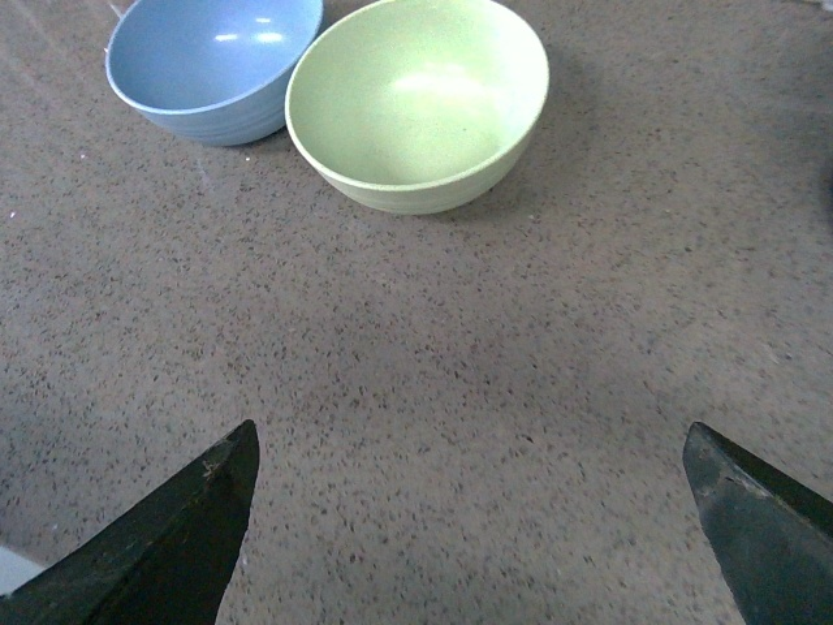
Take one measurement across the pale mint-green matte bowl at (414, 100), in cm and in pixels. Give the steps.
Physical size ≈ 13.0 cm
Opposite edges: (286, 107), (542, 107)
Size in pixels = 542 - 286 = 256 px
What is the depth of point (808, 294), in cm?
24.4
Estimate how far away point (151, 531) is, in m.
0.068
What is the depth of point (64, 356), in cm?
29.5
